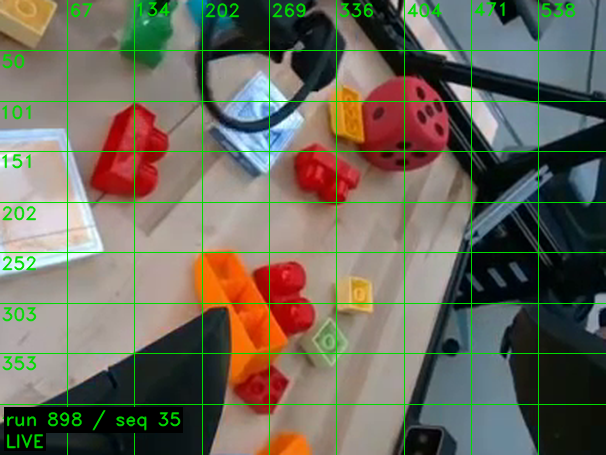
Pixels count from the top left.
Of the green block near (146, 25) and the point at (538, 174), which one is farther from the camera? the point at (538, 174)
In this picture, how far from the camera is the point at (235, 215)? 17.6 inches
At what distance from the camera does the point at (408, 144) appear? 22.0 inches
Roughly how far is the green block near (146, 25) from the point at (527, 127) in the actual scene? 104.4 inches
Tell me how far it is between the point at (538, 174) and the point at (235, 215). 18.1 inches
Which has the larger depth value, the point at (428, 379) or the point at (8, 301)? the point at (428, 379)
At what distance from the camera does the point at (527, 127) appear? 104.7 inches
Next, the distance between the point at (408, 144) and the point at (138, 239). 12.5 inches
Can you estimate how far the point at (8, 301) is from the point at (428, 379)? 16.7 inches
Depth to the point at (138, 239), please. 15.1 inches
